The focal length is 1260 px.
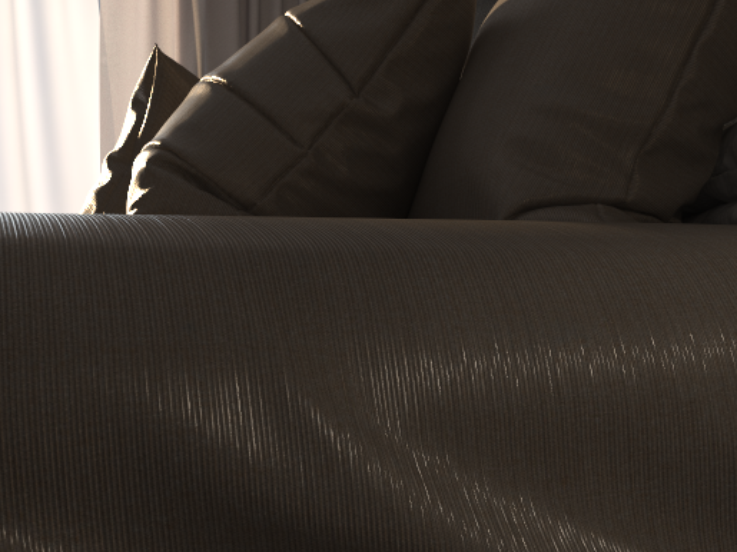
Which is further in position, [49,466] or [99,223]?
[99,223]

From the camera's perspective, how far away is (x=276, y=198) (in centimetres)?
146

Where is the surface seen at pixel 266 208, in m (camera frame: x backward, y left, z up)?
(-1.46, 0.12, 0.08)

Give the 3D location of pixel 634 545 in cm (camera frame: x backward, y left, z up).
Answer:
(-81, -17, -17)

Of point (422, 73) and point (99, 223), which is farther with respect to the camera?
point (422, 73)

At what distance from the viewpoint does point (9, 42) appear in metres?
4.07

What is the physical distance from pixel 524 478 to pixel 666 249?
0.73 ft

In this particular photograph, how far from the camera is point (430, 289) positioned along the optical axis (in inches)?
32.5

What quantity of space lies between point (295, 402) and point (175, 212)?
2.38ft

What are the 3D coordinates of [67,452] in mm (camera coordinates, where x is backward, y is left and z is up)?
(-725, 171, -100)

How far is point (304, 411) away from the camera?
750 millimetres

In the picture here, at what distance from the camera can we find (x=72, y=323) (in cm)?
75

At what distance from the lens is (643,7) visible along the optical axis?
134cm

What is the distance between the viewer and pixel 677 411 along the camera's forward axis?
0.82 m

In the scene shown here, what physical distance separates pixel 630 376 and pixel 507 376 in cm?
9

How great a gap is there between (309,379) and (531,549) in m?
0.17

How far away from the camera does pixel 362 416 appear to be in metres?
0.77

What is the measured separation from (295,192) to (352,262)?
2.13 ft

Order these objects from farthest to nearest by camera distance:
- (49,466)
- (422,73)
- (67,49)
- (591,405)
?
(67,49), (422,73), (591,405), (49,466)

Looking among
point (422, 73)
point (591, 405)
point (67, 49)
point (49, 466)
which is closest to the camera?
point (49, 466)

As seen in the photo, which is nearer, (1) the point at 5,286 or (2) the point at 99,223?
(1) the point at 5,286

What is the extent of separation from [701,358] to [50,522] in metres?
0.43

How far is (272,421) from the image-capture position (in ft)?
2.45
